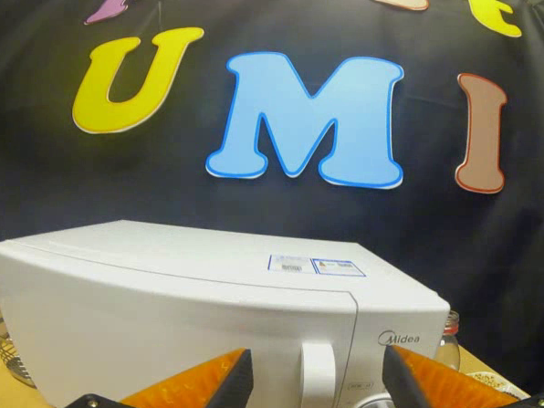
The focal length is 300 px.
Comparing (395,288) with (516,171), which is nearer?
(395,288)

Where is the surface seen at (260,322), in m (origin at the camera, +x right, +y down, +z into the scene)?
(-0.009, 0.081, 0.168)

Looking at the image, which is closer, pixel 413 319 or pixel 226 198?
pixel 413 319

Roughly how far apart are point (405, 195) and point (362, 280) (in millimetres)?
338

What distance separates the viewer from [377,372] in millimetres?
164

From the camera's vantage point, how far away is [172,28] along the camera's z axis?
0.548 metres

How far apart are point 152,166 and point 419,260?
21.29 inches

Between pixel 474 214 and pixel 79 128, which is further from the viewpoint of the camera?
pixel 79 128

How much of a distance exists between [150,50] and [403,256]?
0.730 m

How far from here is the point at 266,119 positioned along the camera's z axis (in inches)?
20.34

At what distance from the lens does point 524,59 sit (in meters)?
0.478

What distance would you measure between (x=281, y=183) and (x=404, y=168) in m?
0.221

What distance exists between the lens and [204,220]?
527 millimetres

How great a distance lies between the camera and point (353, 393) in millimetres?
166

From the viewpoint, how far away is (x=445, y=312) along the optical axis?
16.0 centimetres

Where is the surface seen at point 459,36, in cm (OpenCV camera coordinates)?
(41.4, -48.7, 50.1)

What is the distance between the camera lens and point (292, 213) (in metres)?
0.511
